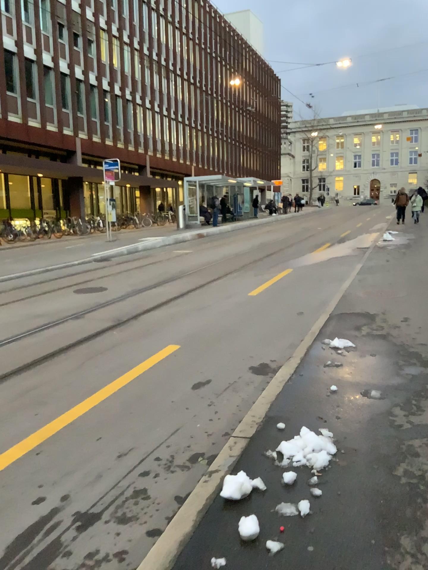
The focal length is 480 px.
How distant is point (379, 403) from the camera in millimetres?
3426

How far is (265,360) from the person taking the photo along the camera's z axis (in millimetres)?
4777

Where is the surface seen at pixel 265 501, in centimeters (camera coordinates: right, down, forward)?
(26, 112, 240)

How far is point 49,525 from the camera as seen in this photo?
8.13 feet

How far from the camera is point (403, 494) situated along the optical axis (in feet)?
7.84

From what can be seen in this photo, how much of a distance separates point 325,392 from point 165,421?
49.7 inches

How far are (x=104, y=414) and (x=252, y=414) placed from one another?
1.17m

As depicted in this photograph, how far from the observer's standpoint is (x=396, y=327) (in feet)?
16.3

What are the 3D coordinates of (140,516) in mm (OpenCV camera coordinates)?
(-385, 1261, 2516)

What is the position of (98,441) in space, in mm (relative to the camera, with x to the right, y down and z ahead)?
(-804, 1135, 3324)

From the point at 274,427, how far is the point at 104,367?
2240 mm

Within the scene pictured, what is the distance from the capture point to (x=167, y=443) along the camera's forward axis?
325cm

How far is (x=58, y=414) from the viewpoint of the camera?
378 centimetres

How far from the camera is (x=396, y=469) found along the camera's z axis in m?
2.59

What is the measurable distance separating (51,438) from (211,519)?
1.55m

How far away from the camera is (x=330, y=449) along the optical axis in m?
2.83
